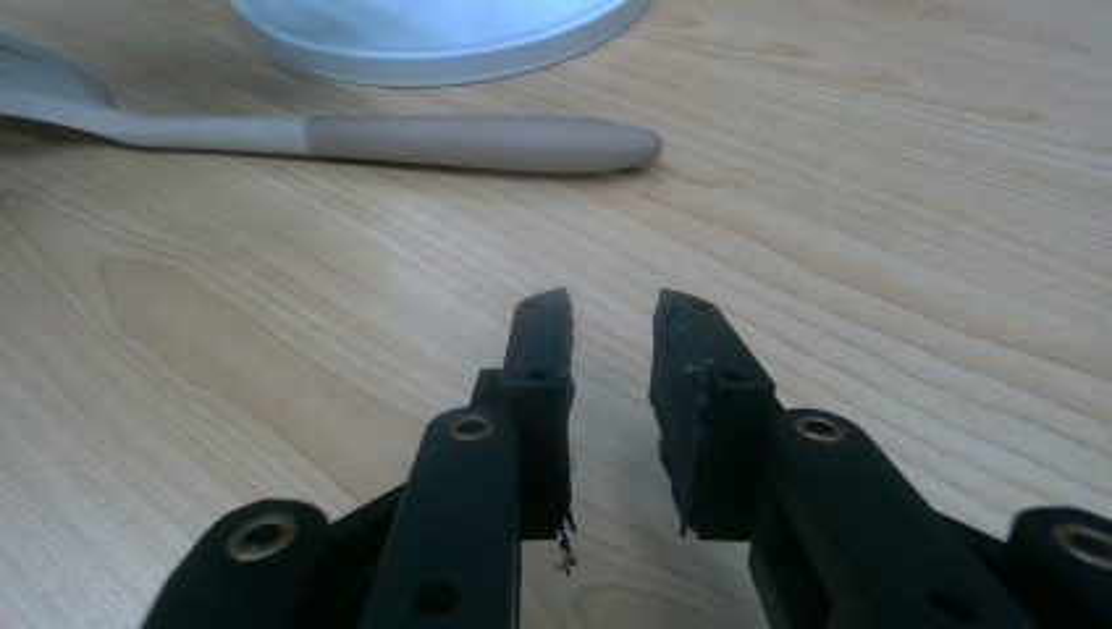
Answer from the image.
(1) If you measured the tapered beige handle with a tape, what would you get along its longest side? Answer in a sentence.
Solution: Tip to tip, the tapered beige handle measures about 120 mm.
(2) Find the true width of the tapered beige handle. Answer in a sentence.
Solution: The tapered beige handle has a width of 16 mm.
